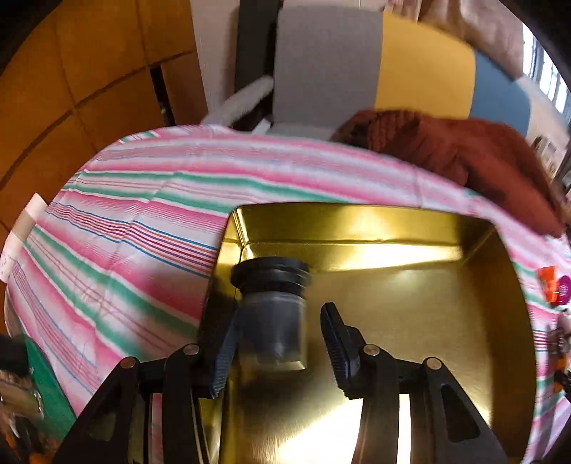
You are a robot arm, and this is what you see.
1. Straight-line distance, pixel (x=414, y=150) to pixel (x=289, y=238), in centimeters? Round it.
Best guess: 25 centimetres.
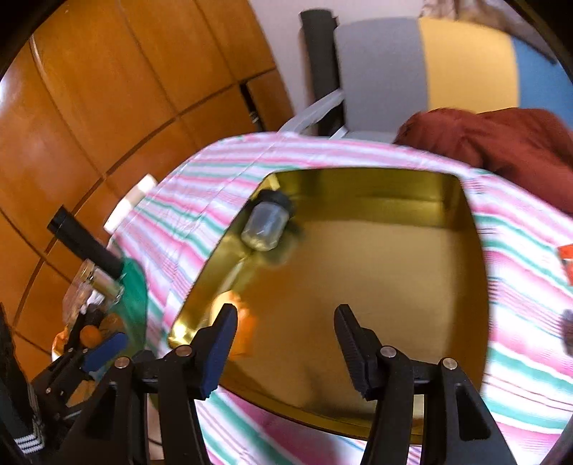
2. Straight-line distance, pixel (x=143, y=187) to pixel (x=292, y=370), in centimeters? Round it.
Best guess: 77 centimetres.
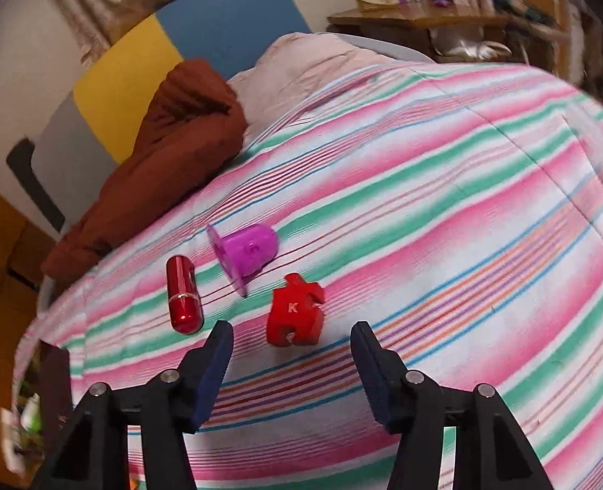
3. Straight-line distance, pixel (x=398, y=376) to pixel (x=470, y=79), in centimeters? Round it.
Best guess: 37 centimetres.
